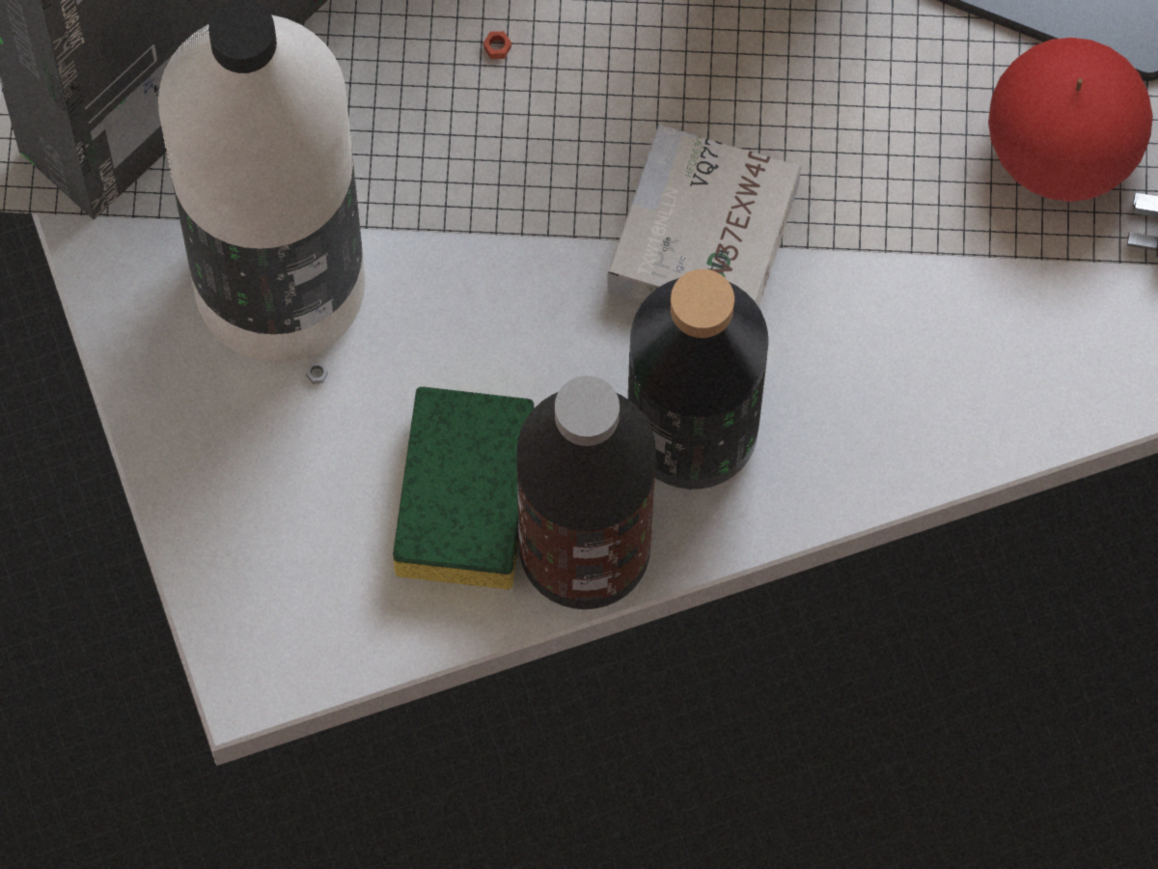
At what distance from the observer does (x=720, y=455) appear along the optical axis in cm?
236.3

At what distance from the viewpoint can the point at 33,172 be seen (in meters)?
2.462

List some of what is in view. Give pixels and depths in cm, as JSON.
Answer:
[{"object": "box", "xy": [703, 215], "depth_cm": 242.5}, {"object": "bottle", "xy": [585, 494], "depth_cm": 223.7}]

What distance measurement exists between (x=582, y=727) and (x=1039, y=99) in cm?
87.3

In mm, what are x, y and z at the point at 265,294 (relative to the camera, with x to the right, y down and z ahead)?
(-154, -69, 2338)

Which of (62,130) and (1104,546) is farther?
(1104,546)

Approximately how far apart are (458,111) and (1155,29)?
36.7 centimetres

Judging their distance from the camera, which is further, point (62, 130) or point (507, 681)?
point (507, 681)

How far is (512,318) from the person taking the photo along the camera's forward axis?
7.992 feet

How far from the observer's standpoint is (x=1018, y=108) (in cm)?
240.3

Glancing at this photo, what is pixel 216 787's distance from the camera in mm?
3143

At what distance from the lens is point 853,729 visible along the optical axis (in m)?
3.158

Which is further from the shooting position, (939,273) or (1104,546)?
(1104,546)

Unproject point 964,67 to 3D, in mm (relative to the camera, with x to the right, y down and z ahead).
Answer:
(202, -192, 2484)

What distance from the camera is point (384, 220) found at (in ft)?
8.049

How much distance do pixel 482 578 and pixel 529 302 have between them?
156 mm

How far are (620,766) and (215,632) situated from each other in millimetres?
807

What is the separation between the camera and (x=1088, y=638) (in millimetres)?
3180
